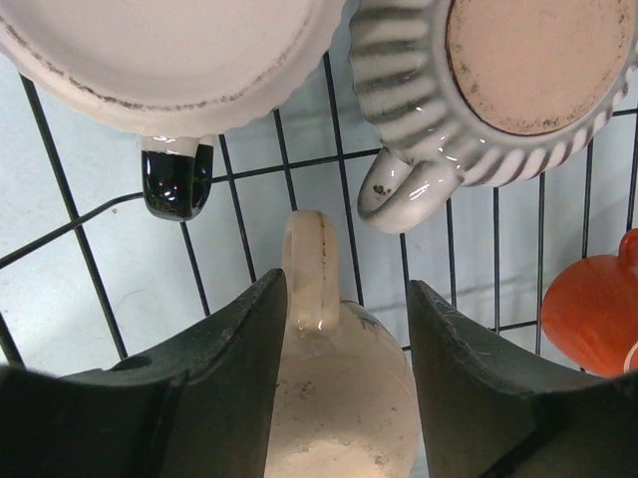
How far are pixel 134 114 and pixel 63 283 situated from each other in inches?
6.80

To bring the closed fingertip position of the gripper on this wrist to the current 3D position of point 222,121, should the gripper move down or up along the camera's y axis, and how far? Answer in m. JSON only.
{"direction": "up", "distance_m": 0.047}

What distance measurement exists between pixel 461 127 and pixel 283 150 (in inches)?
4.35

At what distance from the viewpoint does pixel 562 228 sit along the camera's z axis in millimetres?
253

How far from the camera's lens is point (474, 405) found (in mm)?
66

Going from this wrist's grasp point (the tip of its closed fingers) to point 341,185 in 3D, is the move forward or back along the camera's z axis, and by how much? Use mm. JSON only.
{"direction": "forward", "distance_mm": 83}

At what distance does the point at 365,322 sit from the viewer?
174 mm

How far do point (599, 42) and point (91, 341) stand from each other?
0.271 m

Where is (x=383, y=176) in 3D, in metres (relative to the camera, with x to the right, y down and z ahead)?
(0.024, -0.023, 0.155)

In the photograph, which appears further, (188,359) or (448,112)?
(448,112)

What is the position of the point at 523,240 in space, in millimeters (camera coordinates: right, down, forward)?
(125, 1, 253)

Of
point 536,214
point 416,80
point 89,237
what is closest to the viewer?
point 416,80

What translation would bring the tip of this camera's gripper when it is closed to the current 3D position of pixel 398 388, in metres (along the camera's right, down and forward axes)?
(0.021, 0.038, 0.011)

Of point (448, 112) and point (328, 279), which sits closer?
point (448, 112)

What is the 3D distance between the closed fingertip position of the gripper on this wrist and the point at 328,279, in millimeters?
9

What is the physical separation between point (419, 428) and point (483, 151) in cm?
10.8

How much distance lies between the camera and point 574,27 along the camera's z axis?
0.394ft

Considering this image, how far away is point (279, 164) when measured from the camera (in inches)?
8.91

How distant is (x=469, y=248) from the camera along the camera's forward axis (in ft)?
0.823

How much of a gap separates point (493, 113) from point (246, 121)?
0.074m

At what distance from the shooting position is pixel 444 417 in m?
0.087

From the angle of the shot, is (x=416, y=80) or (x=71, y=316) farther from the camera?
(x=71, y=316)

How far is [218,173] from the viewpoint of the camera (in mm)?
224

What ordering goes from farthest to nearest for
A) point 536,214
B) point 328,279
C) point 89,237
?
point 536,214 > point 89,237 > point 328,279

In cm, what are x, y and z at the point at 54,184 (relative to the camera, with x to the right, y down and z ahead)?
(-13.0, -2.7, 21.9)

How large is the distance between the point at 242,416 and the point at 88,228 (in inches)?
6.82

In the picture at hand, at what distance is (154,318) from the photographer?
245 millimetres
